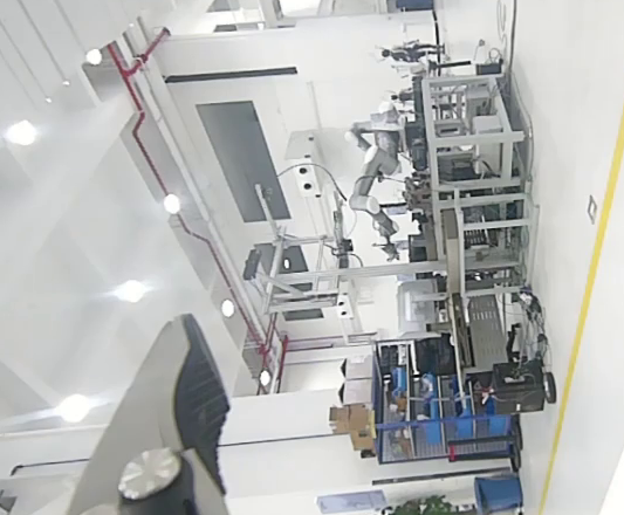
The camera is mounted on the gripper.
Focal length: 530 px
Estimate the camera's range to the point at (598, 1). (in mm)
2267 millimetres.
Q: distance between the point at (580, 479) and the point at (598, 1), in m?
2.978 metres.
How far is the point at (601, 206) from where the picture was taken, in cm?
245.4 centimetres.
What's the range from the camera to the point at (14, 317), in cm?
512.5 centimetres.
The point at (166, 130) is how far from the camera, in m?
6.422 metres.
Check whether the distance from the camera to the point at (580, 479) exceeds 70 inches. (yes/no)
Yes.
